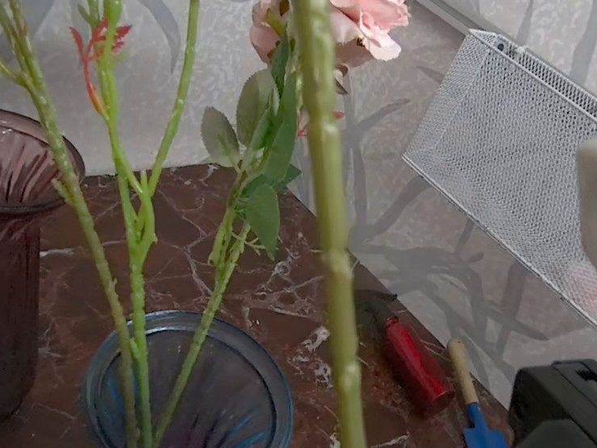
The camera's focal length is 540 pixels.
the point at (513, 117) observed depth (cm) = 67
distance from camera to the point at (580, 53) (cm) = 64
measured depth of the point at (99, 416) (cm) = 25
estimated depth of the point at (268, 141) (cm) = 27
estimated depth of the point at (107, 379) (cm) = 27
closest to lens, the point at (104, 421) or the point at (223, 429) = point at (104, 421)
